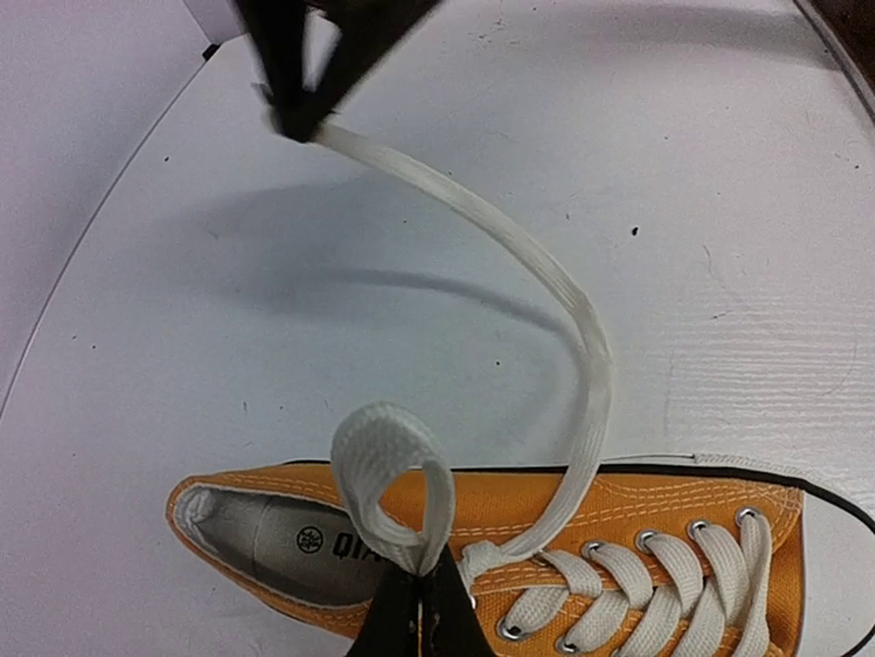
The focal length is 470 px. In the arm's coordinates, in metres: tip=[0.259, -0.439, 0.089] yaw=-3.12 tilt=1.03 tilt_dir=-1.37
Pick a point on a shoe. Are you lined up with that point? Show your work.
Shoe: pixel (643, 520)
Spot straight below the gripper: (492, 564)
Offset right in the image ≈ 0.053 m
Offset up in the image ≈ 0.007 m
Image right, in the arm's axes = (cos(yaw), sin(yaw)) = (cos(-3.12), sin(-3.12)) = (-1.000, -0.022)
Image up, in the arm's axes = (-sin(yaw), cos(yaw)) = (0.022, -1.000)
Move = offset right × image right + offset up × image up = 0.053 × (-1.000, -0.022) + 0.007 × (0.022, -1.000) = (-0.053, -0.008) m
Target = tip + move = (0.259, -0.439) + (-0.053, -0.008) = (0.206, -0.447) m
Distance to move = √((-0.053)² + (-0.008)²) = 0.054 m
Lined up (within 0.02 m)? 0.054 ≥ 0.02, so no
